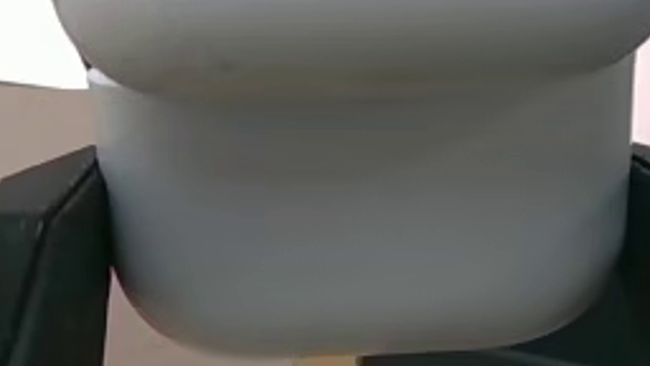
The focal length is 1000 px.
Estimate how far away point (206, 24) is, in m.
0.077
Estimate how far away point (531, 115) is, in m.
0.086
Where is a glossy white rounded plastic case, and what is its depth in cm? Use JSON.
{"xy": [356, 36], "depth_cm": 7.7}
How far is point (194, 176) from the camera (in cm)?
9.0
